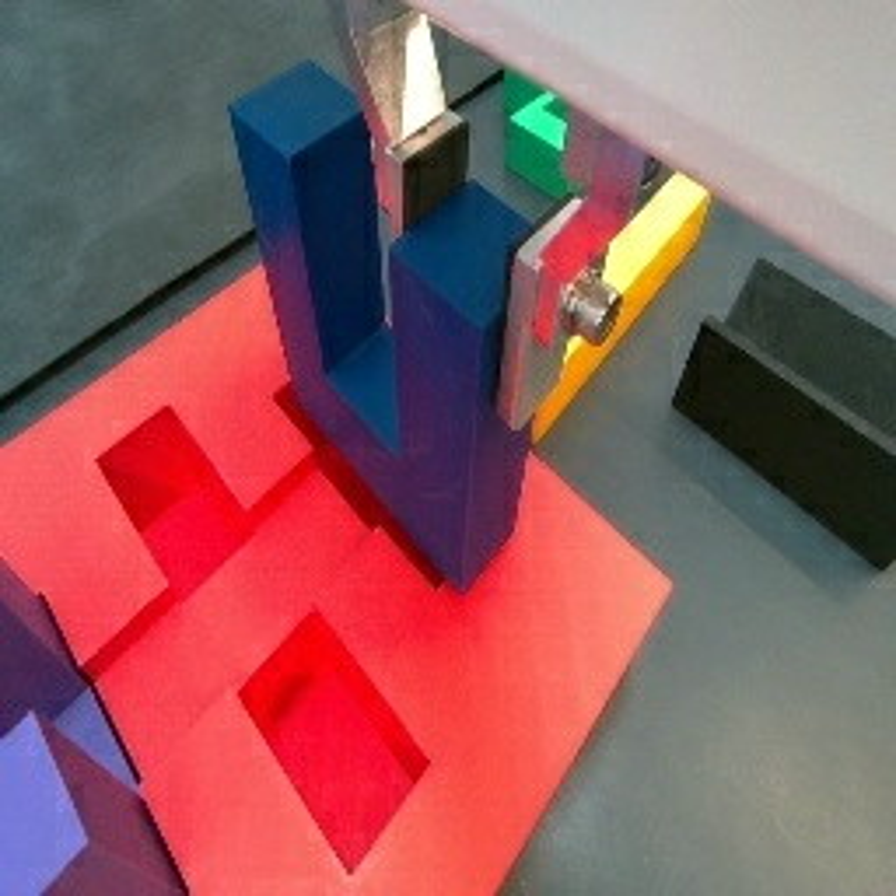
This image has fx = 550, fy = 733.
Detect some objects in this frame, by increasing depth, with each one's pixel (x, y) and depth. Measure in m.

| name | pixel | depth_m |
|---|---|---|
| purple block | [68, 827] | 0.113 |
| red board with slots | [299, 701] | 0.225 |
| black angled block | [799, 386] | 0.261 |
| yellow block | [652, 246] | 0.331 |
| green block | [533, 148] | 0.415 |

